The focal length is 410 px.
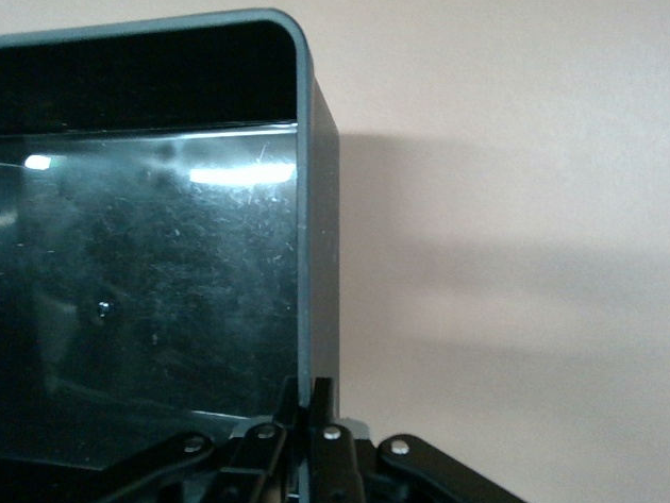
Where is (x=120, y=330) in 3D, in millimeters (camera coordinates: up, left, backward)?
(-51, 140, -267)

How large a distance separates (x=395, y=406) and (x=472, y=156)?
0.168 metres

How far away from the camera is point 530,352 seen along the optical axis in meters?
0.259

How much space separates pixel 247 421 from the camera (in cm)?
24.8

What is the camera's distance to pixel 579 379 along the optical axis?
259 millimetres

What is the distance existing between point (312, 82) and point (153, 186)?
16.5cm

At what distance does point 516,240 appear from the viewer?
0.248 m

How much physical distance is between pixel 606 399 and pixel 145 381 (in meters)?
0.299

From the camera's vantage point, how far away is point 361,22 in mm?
235

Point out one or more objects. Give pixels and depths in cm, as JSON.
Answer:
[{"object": "thin wall", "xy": [316, 211], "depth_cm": 13.9}]

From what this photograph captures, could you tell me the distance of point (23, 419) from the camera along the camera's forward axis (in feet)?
0.917

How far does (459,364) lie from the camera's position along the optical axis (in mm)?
265

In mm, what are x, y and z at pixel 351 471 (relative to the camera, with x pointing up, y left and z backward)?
(-51, -4, -94)

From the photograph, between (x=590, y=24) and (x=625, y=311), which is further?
(x=625, y=311)

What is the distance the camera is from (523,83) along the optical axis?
0.764 ft

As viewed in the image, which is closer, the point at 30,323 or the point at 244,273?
the point at 244,273

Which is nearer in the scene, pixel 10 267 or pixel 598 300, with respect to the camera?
pixel 598 300

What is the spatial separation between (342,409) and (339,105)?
19.7 centimetres
